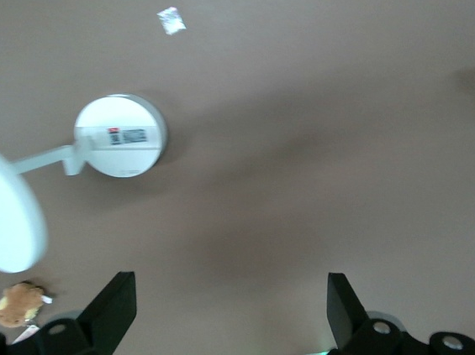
Operator: Looking at the brown plush toy at (21, 302), how wide is it?
Robot: 2.4 in
Operator: Depth of the brown plush toy at (21, 302) from the viewer?
Robot: 21.7 in
